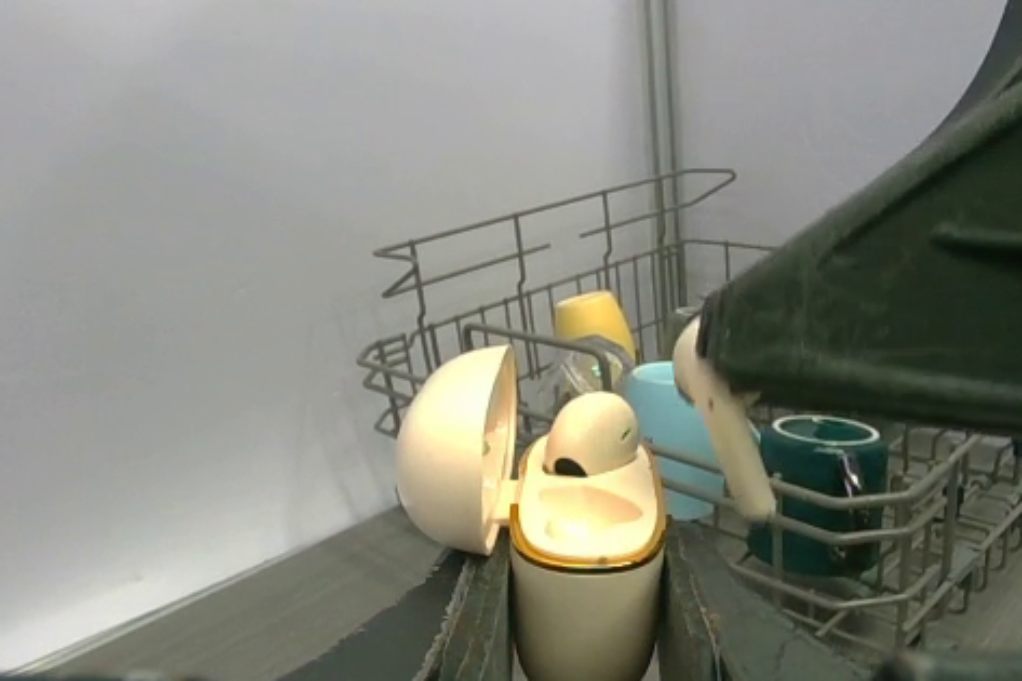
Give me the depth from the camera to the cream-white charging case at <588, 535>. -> 4.6 inches
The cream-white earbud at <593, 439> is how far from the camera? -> 5.3 inches
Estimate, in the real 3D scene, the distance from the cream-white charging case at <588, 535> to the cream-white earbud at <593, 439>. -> 0.9 inches
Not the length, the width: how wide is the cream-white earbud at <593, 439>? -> 0.6 inches
